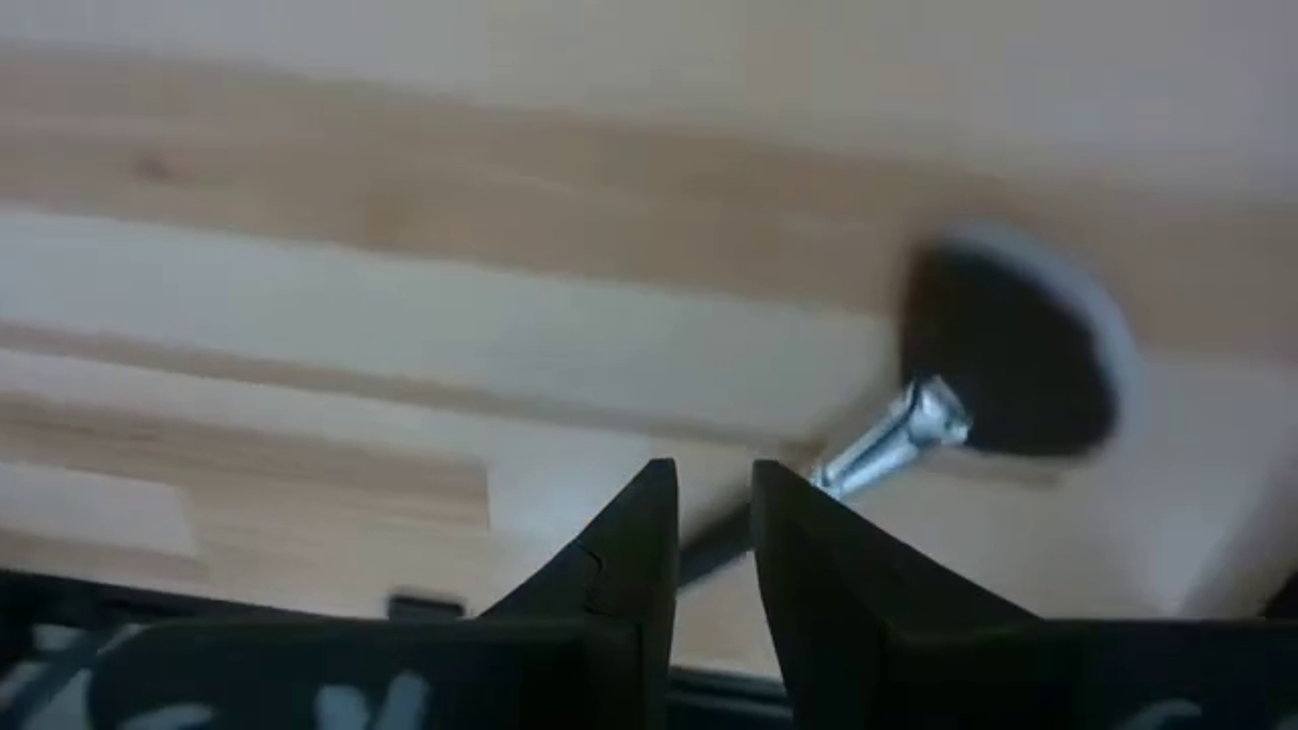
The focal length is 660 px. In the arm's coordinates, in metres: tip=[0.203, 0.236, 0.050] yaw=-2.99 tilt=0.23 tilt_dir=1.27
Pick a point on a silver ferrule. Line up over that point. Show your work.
Silver ferrule: pixel (925, 422)
Spot straight below the gripper: (721, 308)
Offset right in the image ≈ 0.053 m
Offset up in the image ≈ -0.026 m
Image right, in the arm's axes = (cos(yaw), sin(yaw)) = (cos(-2.99), sin(-2.99)) = (-0.989, -0.151)
Image up, in the arm's axes = (-sin(yaw), cos(yaw)) = (0.151, -0.989)
Move = offset right × image right + offset up × image up = 0.053 × (-0.989, -0.151) + (-0.026) × (0.151, -0.989) = (-0.056, 0.018) m
New position = tip + move = (0.203, 0.236) + (-0.056, 0.018) = (0.147, 0.254) m
Distance to move = √((-0.056)² + 0.018²) = 0.059 m
Lined up before the move (within 0.02 m)? 0.059 ≥ 0.02, so no
